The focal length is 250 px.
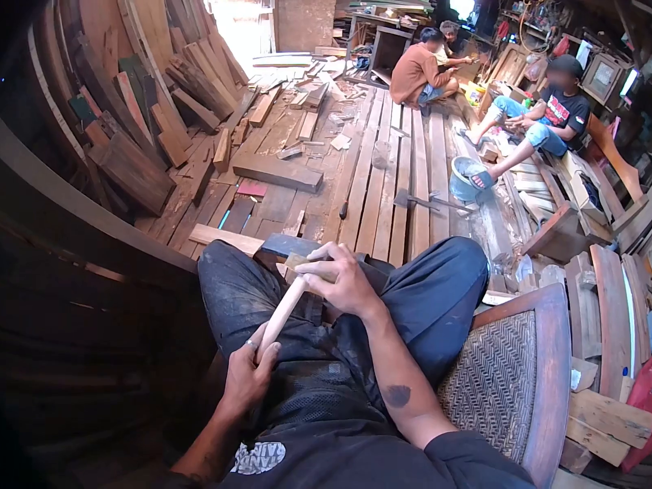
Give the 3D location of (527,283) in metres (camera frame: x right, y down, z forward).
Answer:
(1.051, 0.214, 0.992)

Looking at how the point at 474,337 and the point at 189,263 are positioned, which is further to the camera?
the point at 189,263

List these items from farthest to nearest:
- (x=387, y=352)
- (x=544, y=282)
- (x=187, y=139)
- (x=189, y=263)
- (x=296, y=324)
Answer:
(x=187, y=139) → (x=544, y=282) → (x=189, y=263) → (x=296, y=324) → (x=387, y=352)

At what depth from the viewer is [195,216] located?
1.368 meters

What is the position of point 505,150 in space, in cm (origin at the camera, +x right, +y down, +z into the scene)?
(166.0, -89.1, 178.2)

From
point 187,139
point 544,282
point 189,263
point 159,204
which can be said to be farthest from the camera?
point 187,139

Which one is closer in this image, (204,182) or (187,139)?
(204,182)

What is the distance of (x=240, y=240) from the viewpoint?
121.9cm

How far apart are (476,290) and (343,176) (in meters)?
1.087

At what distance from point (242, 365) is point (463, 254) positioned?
42.1 centimetres

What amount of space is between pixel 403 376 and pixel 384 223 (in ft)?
3.042

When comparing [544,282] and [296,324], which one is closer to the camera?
[296,324]

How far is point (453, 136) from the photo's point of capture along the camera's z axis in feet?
6.427

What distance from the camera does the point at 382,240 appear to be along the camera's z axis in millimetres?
1150

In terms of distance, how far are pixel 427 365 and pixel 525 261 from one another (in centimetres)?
137.8

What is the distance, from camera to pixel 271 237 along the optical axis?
56.9 centimetres

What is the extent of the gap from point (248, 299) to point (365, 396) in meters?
0.321

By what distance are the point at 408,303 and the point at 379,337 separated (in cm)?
9.1

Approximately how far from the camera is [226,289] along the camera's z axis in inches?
21.58

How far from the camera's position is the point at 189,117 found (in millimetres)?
1997

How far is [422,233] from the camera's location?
1227 millimetres

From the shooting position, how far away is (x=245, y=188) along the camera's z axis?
1.479 metres

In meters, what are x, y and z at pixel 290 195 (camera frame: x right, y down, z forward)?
(-0.214, -0.289, 1.466)
